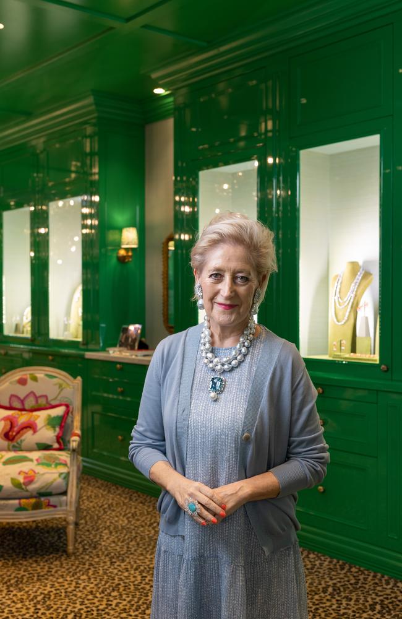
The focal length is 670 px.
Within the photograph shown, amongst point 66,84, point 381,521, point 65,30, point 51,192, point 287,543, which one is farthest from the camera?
point 51,192

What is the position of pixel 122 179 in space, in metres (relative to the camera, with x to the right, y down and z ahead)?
(-0.65, -1.07, 5.52)

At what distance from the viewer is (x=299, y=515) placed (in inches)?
151

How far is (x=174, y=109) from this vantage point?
15.0 ft

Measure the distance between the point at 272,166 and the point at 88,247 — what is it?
2131 millimetres

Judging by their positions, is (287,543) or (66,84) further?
(66,84)

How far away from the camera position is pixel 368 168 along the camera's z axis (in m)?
3.62

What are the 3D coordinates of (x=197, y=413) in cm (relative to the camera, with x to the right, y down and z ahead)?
(-1, 25, 158)

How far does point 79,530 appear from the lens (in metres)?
4.08

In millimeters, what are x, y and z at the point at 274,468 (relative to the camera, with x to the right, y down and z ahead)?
(173, 372, 1560)

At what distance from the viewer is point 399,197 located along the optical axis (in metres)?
3.27

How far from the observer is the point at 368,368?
345 centimetres

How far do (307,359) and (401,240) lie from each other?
2.90ft

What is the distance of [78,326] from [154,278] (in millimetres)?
814

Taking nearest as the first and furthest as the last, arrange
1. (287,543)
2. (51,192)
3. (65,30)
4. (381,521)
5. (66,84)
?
(287,543), (381,521), (65,30), (66,84), (51,192)

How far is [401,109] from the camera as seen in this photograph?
3.24m

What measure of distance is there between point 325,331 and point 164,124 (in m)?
2.49

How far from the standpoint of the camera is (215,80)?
168 inches

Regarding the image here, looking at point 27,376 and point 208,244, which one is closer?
point 208,244

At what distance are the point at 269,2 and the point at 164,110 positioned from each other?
192cm

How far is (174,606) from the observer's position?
1596 millimetres

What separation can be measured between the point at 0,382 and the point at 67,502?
1017 millimetres

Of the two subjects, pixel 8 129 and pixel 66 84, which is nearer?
pixel 66 84
